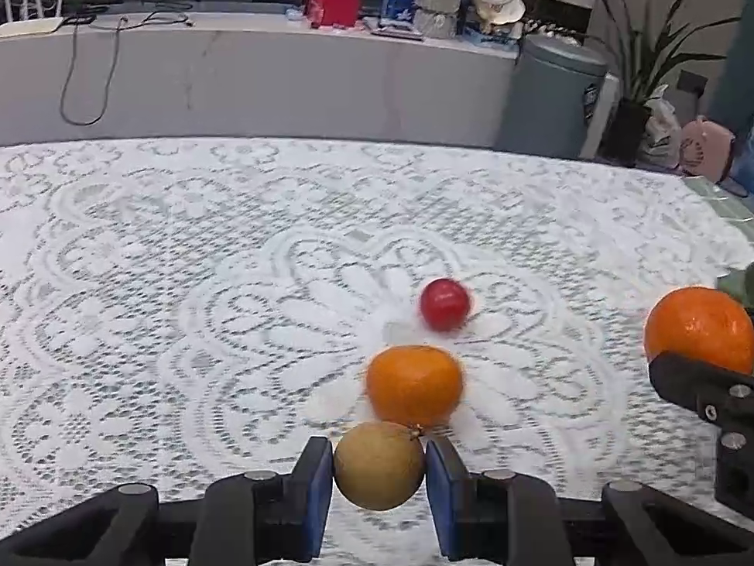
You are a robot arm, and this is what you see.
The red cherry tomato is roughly 3cm across.
